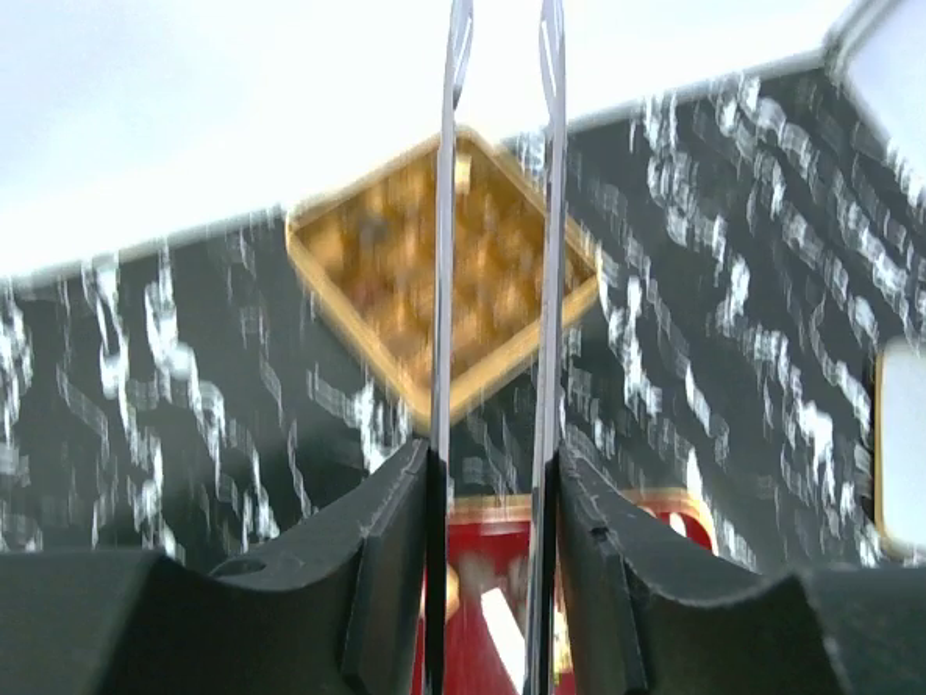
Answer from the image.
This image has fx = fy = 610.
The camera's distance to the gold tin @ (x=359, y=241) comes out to 482 mm.
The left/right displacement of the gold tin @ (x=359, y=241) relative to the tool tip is 113 mm to the left.
